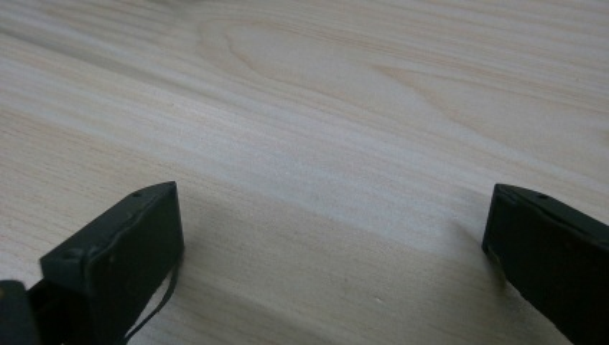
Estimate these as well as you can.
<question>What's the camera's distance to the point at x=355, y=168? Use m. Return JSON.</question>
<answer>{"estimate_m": 0.110}</answer>
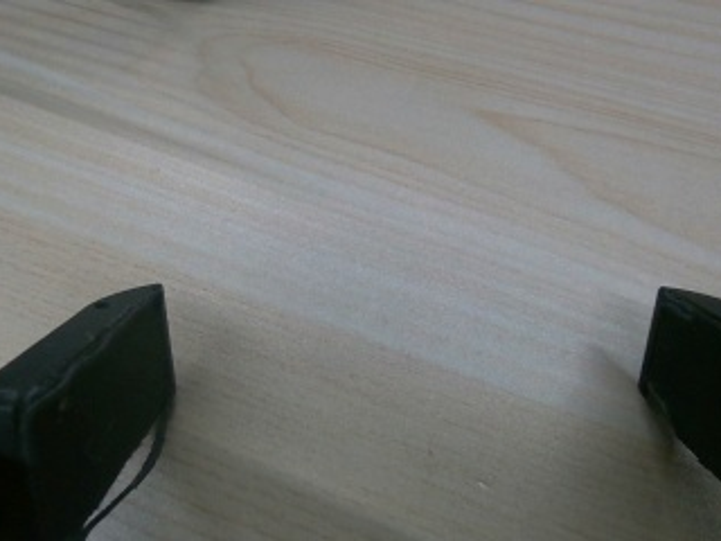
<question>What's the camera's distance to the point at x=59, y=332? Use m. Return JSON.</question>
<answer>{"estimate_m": 0.067}</answer>
